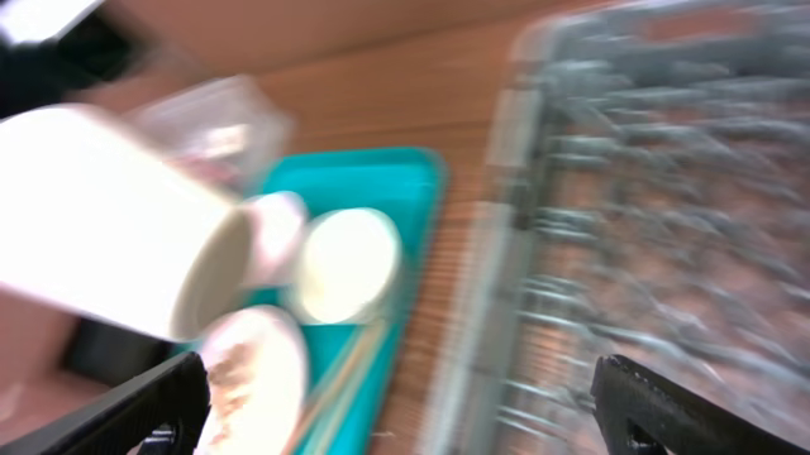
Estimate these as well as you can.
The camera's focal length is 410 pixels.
Q: Please report the distance between the lens and the teal tray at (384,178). Measure in centimetres.
A: Maybe 49.0 centimeters.
Q: side-to-side offset of the teal tray from fingertips
Measure in centimetres.
A: Best guess: 2.3 centimeters left.
Q: Distance from the end of the fingers to the grey dish rack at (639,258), please. Measure in centimetres.
A: It measures 27.4 centimeters.
